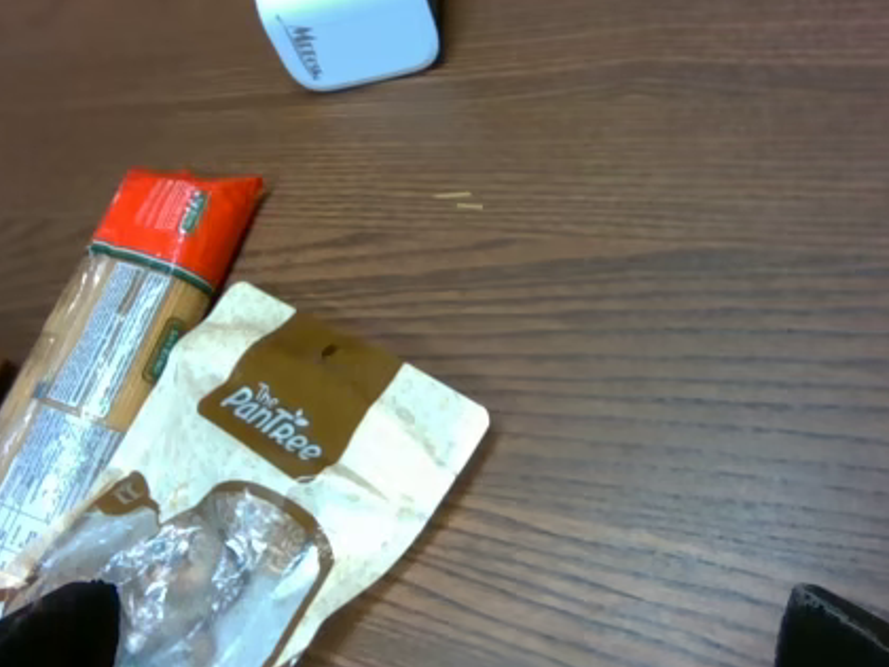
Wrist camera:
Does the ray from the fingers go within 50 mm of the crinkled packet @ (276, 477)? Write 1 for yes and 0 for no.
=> 0
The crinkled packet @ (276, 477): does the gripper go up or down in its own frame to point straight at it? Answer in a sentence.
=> You'd move down.
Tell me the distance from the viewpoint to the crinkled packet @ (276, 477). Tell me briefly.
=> Estimated at 280 mm.
